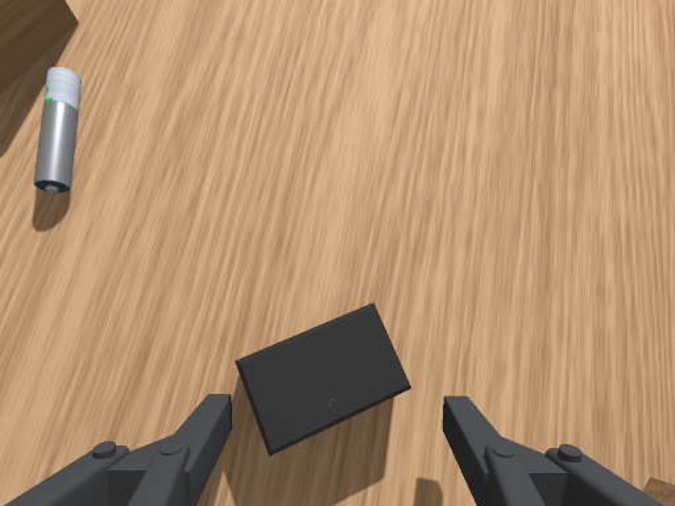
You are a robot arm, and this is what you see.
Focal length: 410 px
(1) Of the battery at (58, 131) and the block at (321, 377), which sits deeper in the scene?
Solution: The battery
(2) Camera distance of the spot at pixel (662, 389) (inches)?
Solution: 5.9 in
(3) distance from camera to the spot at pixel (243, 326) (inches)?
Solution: 5.5 in
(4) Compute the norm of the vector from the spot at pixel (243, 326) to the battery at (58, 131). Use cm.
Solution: 9.2 cm
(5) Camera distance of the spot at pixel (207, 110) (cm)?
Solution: 15.9 cm
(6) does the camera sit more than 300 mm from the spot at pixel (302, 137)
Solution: No
